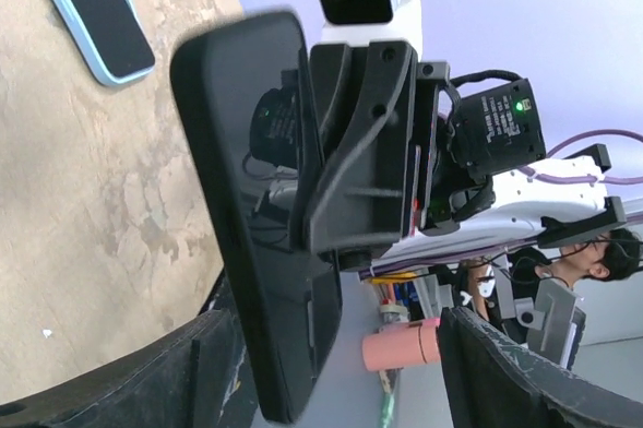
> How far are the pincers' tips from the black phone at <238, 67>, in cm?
7.9 cm from the fingertips.
